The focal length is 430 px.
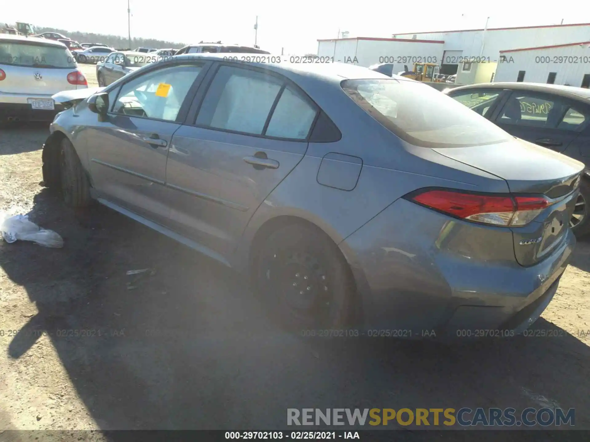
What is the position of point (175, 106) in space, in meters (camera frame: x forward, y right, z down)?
(3.24, -0.91, -0.87)

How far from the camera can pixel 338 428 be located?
83.2 inches

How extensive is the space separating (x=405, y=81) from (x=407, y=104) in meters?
0.47

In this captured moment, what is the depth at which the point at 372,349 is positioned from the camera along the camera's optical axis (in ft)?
8.75

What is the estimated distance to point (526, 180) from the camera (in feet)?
6.63

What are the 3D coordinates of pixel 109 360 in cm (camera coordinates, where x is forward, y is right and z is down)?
(241, -104, 79)

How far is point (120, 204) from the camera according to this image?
12.4 feet

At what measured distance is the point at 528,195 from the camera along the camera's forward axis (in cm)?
200

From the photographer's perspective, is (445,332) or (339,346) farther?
(339,346)

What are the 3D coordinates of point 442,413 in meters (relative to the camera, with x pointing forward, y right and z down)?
(2.22, 0.76, 1.00)

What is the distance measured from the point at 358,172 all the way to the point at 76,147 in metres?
3.07

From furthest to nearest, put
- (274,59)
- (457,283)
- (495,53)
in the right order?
(495,53) > (274,59) > (457,283)

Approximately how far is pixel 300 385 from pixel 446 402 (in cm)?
79

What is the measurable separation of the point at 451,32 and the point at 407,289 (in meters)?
51.7

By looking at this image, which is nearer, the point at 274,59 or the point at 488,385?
the point at 488,385

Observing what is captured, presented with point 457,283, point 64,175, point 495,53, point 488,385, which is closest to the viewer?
point 457,283

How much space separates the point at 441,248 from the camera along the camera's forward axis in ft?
6.56

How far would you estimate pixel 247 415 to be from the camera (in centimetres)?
212

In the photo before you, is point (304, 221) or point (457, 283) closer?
point (457, 283)

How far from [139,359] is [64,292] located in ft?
3.21

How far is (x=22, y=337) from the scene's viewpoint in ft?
8.35

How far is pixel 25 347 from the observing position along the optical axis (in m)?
2.47

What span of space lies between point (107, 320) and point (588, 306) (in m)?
3.54
